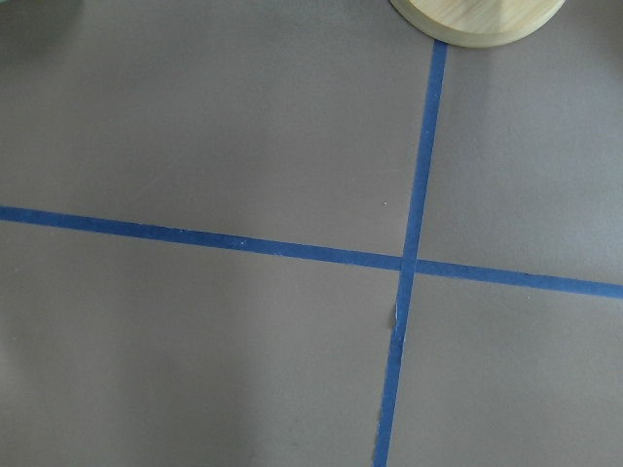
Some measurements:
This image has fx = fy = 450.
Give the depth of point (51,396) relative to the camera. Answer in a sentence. Point (51,396) is at a depth of 12.4 inches.
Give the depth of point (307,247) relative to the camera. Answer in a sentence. Point (307,247) is at a depth of 12.5 inches.
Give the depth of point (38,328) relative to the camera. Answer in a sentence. Point (38,328) is at a depth of 12.3 inches.
